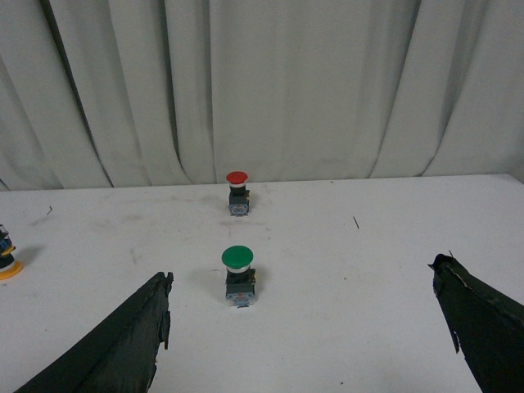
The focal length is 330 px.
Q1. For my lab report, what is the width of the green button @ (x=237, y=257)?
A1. About 4 centimeters across.

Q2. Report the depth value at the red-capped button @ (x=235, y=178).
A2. I'd estimate 58 centimeters.

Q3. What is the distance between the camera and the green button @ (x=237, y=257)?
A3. Somewhere near 39 centimeters.

